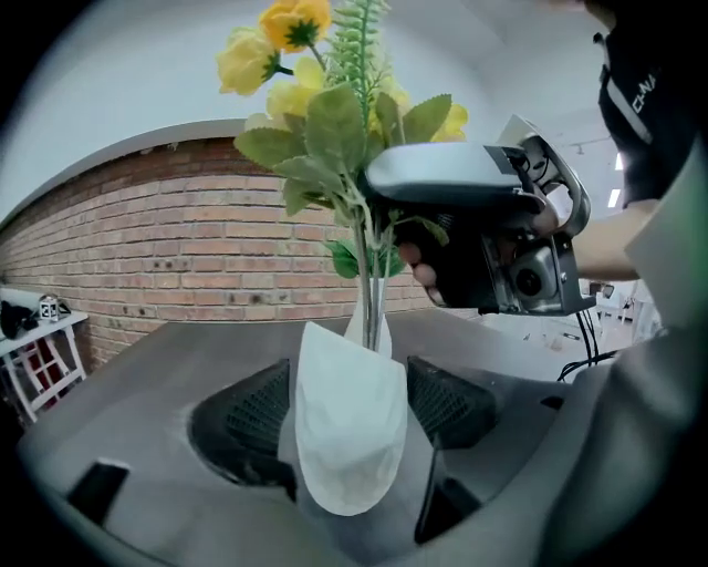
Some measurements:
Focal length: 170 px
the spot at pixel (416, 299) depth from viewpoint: 81.5 centimetres
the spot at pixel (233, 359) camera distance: 33.4 centimetres
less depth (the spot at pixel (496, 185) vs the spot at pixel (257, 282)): The spot at pixel (496, 185)
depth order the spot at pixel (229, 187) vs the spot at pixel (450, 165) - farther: The spot at pixel (229, 187)
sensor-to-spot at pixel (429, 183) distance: 7.6 centimetres
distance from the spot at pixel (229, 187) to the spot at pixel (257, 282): 36.5 centimetres
